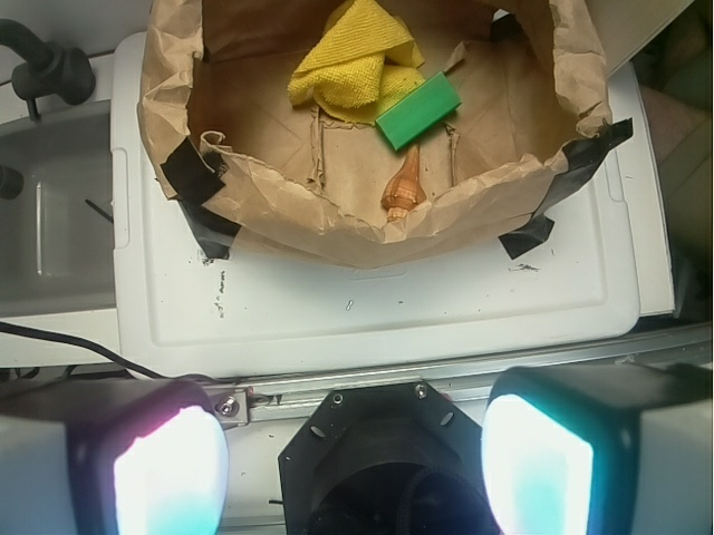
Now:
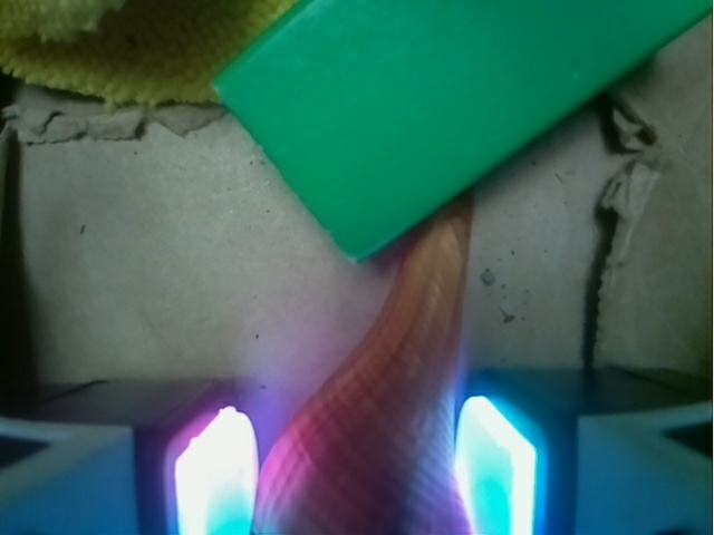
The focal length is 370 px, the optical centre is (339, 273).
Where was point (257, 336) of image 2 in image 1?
[374, 170]
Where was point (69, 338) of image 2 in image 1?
[333, 169]
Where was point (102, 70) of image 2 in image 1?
[346, 115]
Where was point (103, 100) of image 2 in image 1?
[344, 121]
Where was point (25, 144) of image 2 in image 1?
[324, 128]
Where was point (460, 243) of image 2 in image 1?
[416, 152]
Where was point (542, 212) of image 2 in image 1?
[433, 147]
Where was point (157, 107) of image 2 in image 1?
[356, 123]
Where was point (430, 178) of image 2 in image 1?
[408, 136]
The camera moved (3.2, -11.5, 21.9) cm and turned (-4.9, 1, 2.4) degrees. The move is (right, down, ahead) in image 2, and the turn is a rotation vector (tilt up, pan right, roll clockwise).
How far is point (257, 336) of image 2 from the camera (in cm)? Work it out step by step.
Same point in image 1: (374, 170)
Lens distortion: small
Without the rotation = (374, 170) rotated by (4.9, -1, -2.4) degrees = (363, 134)
Disparity in y = 134 - 336 = -202 px
Pixels from centre = 134 - 273 = -139 px
Depth = (focal length * move down - pixels from centre * move ahead) / disparity = (370 * (-11.5) - (-139) * 21.9) / (-202) = (-4255 - (-3044.1)) / (-202) = -1210.9 / (-202) = 6.0 cm
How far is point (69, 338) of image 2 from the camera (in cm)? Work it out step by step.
Same point in image 1: (333, 169)
Lens distortion: too large to triangulate
Depth by eye ≈ 5.9 cm
